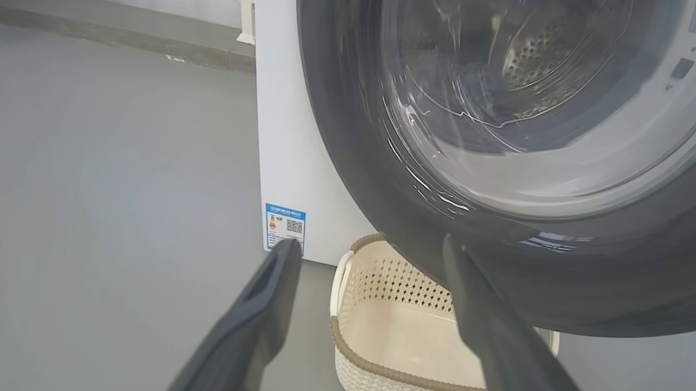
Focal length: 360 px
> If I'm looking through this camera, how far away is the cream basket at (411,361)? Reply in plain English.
Maybe 0.548 metres.
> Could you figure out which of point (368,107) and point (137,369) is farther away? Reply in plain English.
Point (137,369).
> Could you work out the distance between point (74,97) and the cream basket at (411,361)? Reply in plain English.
My estimate is 1.076 metres.
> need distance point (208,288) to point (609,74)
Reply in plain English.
0.633 metres or so.
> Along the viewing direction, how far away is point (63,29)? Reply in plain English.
Approximately 1.256 metres.
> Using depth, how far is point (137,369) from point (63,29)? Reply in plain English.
The distance is about 1.292 metres.
